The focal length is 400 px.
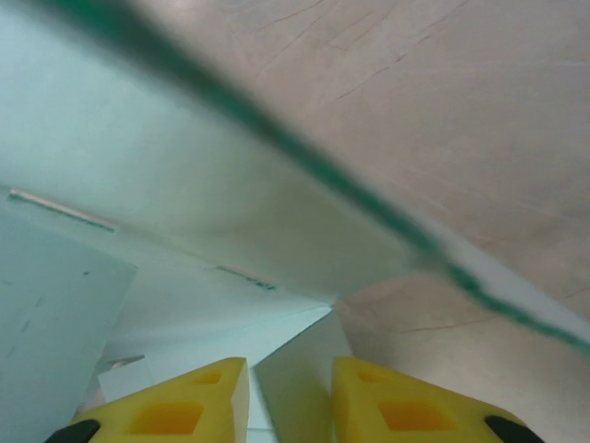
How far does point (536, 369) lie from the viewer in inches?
3.76

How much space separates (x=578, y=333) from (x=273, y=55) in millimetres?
126

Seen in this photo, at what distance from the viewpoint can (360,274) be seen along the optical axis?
12.6 cm

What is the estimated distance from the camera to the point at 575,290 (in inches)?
3.54

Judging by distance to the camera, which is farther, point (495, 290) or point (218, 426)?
point (495, 290)

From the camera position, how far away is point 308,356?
90 millimetres

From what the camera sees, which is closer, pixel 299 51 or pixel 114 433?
pixel 114 433

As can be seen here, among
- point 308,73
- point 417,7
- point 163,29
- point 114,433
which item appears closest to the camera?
point 114,433

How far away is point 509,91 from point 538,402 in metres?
0.07

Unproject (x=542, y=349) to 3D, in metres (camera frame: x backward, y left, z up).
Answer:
(-0.095, -0.059, -0.030)

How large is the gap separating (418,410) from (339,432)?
19mm

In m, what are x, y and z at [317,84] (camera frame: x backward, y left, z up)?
(-0.134, -0.008, 0.046)

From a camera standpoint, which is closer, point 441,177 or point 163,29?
point 441,177

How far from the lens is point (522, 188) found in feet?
0.31

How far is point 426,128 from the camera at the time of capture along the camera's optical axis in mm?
110

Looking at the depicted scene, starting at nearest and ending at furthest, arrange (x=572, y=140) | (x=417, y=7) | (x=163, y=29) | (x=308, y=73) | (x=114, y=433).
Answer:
(x=114, y=433)
(x=572, y=140)
(x=417, y=7)
(x=308, y=73)
(x=163, y=29)

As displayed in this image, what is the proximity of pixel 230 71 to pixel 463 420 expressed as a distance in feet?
0.48

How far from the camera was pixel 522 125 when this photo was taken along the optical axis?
0.313ft

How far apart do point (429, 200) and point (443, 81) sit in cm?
3.2

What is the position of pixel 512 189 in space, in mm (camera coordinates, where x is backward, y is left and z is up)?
(-97, -53, 8)

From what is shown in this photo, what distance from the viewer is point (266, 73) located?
5.89 inches

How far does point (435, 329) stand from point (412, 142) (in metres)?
0.05

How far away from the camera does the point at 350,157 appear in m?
0.13
